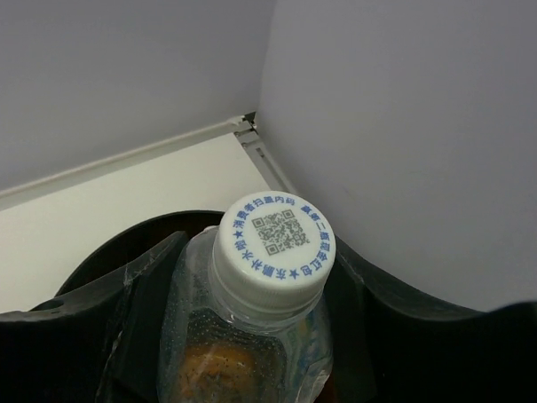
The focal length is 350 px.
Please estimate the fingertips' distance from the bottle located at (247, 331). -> ~5.0 cm
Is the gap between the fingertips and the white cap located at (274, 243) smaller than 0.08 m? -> yes
